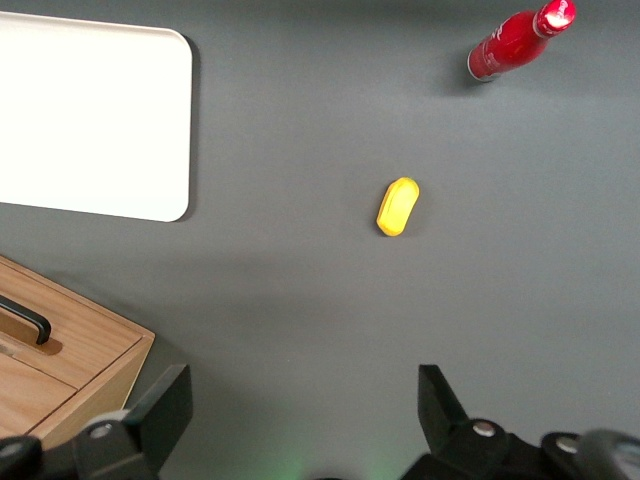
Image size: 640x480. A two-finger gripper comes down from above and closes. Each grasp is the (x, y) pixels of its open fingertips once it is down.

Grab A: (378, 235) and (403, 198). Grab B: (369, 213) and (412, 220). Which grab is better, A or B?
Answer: B

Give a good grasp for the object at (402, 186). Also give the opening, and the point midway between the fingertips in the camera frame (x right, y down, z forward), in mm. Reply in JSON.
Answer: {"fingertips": [[376, 197], [413, 212]], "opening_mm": 58, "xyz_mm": [99, -50, 545]}

